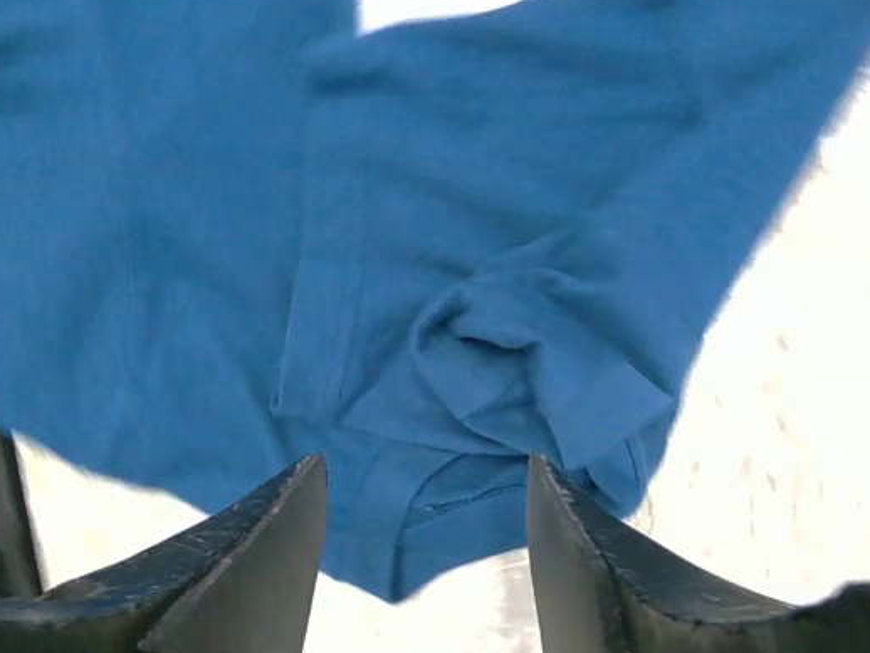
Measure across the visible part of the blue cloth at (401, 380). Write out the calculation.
Real span: about 22.4 cm
Endpoints: (401, 27), (401, 598)
Apparent span = 598 - 27 = 571 px
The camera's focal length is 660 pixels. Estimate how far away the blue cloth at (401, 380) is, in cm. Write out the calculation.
Depth = focal length * real span / apparent span = 660 * 22.4 / 571 = 25.9 cm
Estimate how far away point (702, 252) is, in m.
0.235
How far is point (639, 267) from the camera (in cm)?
23.5
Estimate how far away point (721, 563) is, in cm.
27.5
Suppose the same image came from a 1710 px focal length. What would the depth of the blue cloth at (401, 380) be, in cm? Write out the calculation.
Depth = focal length * real span / apparent span = 1710 * 22.4 / 571 = 67.1 cm
